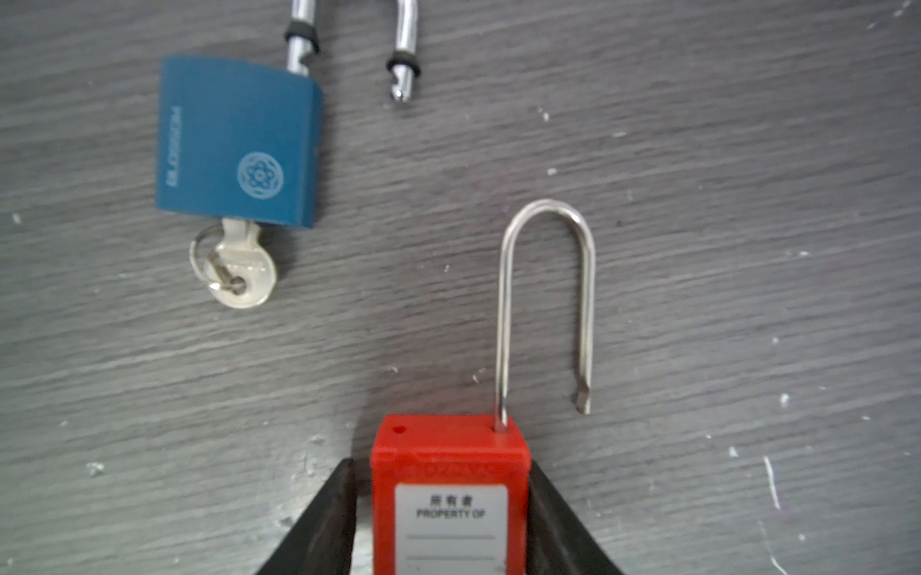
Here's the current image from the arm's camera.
The z-distance from the camera to the red padlock at x=449, y=497 is 8 cm.
In the pointing direction, the distance still to close between the jaws and the blue padlock at x=234, y=144 is 2 cm.
In the wrist camera image, pointing straight at the blue padlock at x=234, y=144 requires the gripper to move up.
To line the gripper up with the key at x=246, y=269, it should move 5 cm to the left and 5 cm up.
Relative to my fingers, the blue padlock at x=234, y=144 is on my left.
